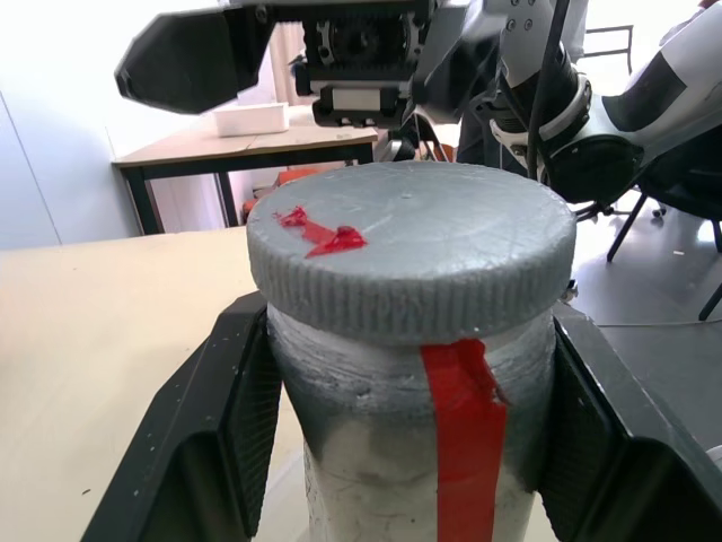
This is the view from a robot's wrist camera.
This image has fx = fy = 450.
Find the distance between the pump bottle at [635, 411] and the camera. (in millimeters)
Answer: no pump bottle visible
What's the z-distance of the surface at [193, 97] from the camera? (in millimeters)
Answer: 134 mm
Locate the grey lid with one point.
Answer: [406, 242]
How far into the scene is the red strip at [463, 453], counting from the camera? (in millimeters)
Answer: 65 mm
